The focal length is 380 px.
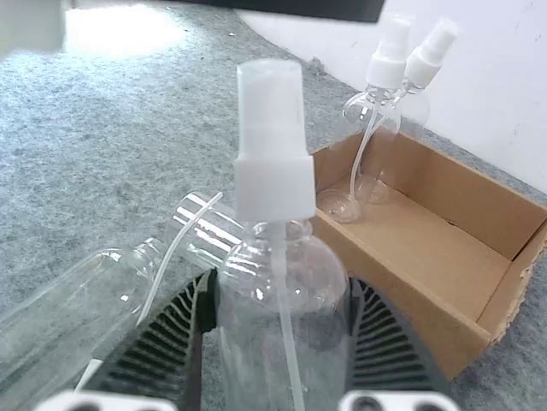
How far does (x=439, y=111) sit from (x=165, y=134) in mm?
316

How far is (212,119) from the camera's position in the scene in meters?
0.386

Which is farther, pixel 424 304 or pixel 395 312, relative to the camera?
pixel 424 304

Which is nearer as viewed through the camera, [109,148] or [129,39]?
[109,148]

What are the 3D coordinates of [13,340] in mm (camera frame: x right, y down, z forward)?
(-135, 67, 193)

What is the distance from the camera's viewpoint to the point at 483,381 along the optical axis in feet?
0.742

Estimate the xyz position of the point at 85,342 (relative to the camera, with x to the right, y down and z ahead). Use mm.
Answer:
(-101, 70, 198)

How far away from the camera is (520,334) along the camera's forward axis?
256 millimetres

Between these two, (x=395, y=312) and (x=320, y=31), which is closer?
(x=395, y=312)

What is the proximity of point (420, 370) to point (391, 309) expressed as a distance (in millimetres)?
22

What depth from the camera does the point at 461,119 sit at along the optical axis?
0.444 meters

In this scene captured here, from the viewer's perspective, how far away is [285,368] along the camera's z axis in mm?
115

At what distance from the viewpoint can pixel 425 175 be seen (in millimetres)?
331

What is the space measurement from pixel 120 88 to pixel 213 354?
30.8cm

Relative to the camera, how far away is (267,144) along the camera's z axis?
10.4 cm

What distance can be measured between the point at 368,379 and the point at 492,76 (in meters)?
0.418

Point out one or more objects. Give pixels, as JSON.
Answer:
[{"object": "clear bottle", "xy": [282, 335]}]

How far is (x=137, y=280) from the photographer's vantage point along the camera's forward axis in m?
0.232
